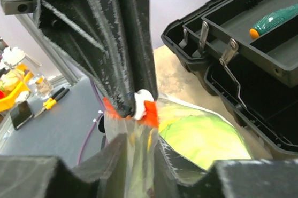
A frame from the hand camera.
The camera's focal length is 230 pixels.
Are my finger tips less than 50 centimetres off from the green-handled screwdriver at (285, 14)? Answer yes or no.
yes

